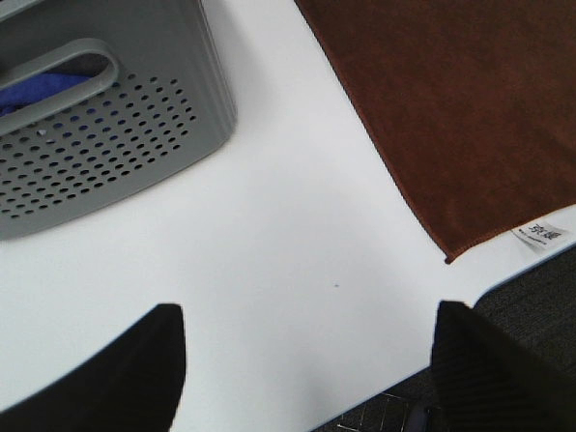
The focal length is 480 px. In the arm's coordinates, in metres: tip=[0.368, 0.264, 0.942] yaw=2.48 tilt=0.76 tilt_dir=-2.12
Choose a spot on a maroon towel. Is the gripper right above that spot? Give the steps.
Maroon towel: at (484, 99)
Spot straight below the gripper: (333, 381)
Gap right in the picture ≈ 0.128 m
Gap up in the picture ≈ 0.221 m
Picture right, in the arm's axes = (cos(yaw), sin(yaw)) = (cos(2.48), sin(2.48)) = (-0.789, 0.614)
Picture up, in the arm's axes = (-sin(yaw), cos(yaw)) = (-0.614, -0.789)
Move = gap right × picture right + gap up × picture up = 0.128 × (-0.789, 0.614) + 0.221 × (-0.614, -0.789) = (-0.237, -0.096) m
Target = tip + move = (0.368, 0.264) + (-0.237, -0.096) = (0.131, 0.168) m
Distance to move = √((-0.237)² + (-0.096)²) = 0.256 m
Lined up (within 0.02 m)? 0.256 ≥ 0.02, so no
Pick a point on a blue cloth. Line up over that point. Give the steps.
Blue cloth: at (40, 87)
Spot straight below the gripper: (333, 381)
Gap right in the picture ≈ -0.158 m
Gap up in the picture ≈ 0.149 m
Picture right, in the arm's axes = (cos(yaw), sin(yaw)) = (cos(2.48), sin(2.48)) = (-0.789, 0.614)
Picture up, in the arm's axes = (-sin(yaw), cos(yaw)) = (-0.614, -0.789)
Move = gap right × picture right + gap up × picture up = -0.158 × (-0.789, 0.614) + 0.149 × (-0.614, -0.789) = (0.033, -0.215) m
Target = tip + move = (0.368, 0.264) + (0.033, -0.215) = (0.401, 0.049) m
Distance to move = √(0.033² + (-0.215)²) = 0.218 m
Lined up before moving (within 0.02 m)? 0.218 ≥ 0.02, so no
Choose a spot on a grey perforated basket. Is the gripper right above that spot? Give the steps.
Grey perforated basket: at (103, 139)
Spot straight below the gripper: (333, 381)
Gap right in the picture ≈ -0.144 m
Gap up in the picture ≈ 0.145 m
Picture right, in the arm's axes = (cos(yaw), sin(yaw)) = (cos(2.48), sin(2.48)) = (-0.789, 0.614)
Picture up, in the arm's axes = (-sin(yaw), cos(yaw)) = (-0.614, -0.789)
Move = gap right × picture right + gap up × picture up = -0.144 × (-0.789, 0.614) + 0.145 × (-0.614, -0.789) = (0.025, -0.203) m
Target = tip + move = (0.368, 0.264) + (0.025, -0.203) = (0.393, 0.061) m
Distance to move = √(0.025² + (-0.203)²) = 0.205 m
Lined up (within 0.02 m)? 0.205 ≥ 0.02, so no
